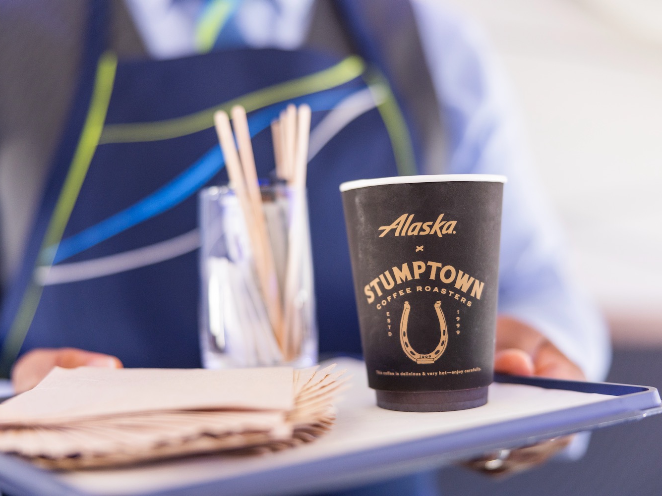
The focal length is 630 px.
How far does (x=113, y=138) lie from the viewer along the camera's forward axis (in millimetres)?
713

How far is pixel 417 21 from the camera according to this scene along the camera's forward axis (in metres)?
0.84

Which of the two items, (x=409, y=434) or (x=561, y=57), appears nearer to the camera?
(x=409, y=434)

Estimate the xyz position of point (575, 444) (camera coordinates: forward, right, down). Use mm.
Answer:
(771, 300, 242)

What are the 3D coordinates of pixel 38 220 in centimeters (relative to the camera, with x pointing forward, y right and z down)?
(68, -32, -3)

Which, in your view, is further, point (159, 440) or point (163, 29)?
point (163, 29)

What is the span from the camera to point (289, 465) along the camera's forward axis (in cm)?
23

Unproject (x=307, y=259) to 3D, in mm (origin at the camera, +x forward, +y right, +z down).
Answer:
(533, -20, 10)

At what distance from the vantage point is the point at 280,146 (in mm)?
553

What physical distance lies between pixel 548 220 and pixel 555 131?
0.66 meters

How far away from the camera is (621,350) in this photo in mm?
1245

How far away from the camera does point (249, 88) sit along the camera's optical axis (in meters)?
0.78

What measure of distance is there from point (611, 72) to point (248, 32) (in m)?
1.03

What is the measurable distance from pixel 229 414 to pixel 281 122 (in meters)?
0.31

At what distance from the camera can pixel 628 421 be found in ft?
1.04

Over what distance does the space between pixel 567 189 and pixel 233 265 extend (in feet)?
3.81

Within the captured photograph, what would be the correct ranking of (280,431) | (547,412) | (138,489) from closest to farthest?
(138,489)
(280,431)
(547,412)

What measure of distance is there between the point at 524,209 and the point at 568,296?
0.13 meters

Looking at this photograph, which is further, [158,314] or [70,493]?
[158,314]

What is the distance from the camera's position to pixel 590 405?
0.31 meters

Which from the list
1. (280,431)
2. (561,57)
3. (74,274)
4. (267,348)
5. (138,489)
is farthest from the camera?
(561,57)

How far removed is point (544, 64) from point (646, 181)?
0.36 meters

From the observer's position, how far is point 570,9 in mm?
1487
